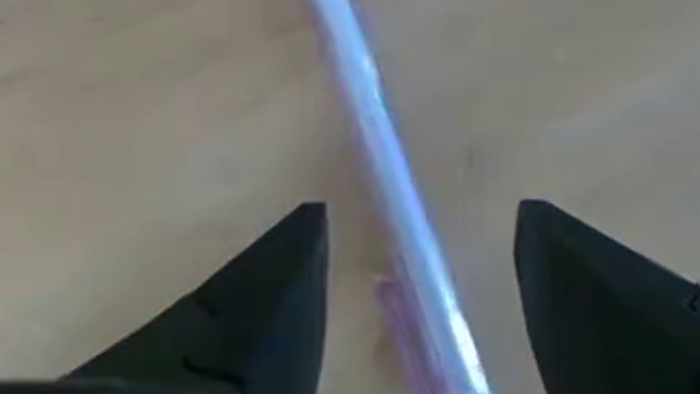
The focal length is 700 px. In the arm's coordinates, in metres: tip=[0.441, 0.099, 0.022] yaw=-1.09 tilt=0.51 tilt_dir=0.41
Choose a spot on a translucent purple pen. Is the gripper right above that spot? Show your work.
Translucent purple pen: at (369, 125)
Going straight down, the gripper lands at: (419, 236)
Offset right in the image ~ -0.010 m
Offset up in the image ~ 0.022 m
Image right, in the arm's axes = (cos(yaw), sin(yaw)) = (cos(-1.09), sin(-1.09)) = (0.462, -0.887)
Image up, in the arm's axes = (-sin(yaw), cos(yaw)) = (0.887, 0.462)
Move = offset right * image right + offset up * image up = -0.010 * (0.462, -0.887) + 0.022 * (0.887, 0.462) = (0.015, 0.019) m
Goal = tip + move = (0.441, 0.099) + (0.015, 0.019) = (0.456, 0.118) m
Distance to move = sqrt(0.015**2 + 0.019**2) = 0.024 m
Lined up (within 0.02 m)? 0.024 >= 0.02, so no
